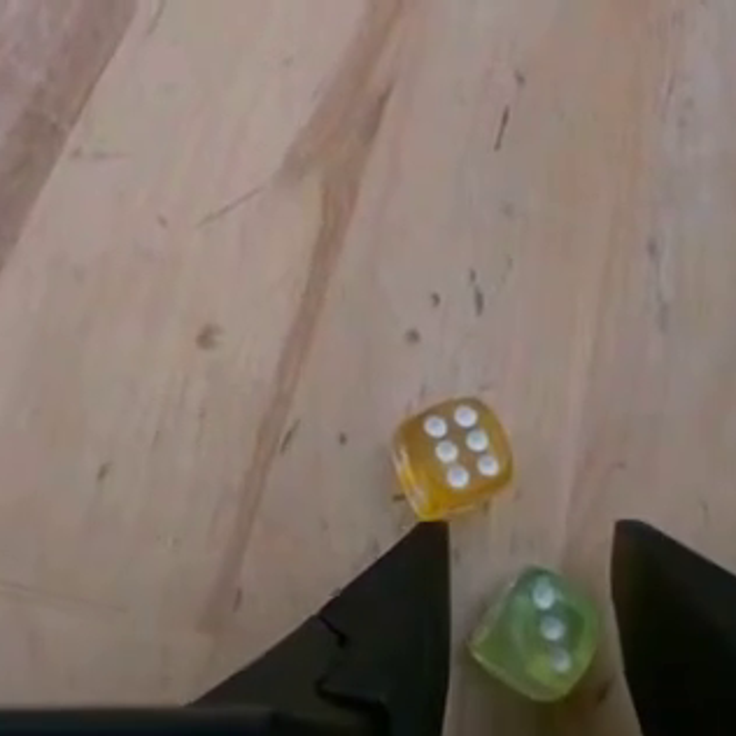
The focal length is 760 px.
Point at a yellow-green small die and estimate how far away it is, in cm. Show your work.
Pixel: (534, 630)
Edge pixels: (493, 599), (583, 674)
Size in pixels = √((583 − 493)² + (674 − 599)²) = 117 px
Physical size ≈ 1.5 cm
Distance from the camera = focal length × physical size ÷ size in pixels = 760 × 1.5 ÷ 117 = 9.7 cm
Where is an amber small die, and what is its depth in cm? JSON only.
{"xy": [455, 453], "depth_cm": 10.4}
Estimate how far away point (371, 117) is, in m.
0.13
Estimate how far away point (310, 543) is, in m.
0.10
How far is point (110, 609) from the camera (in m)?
0.10
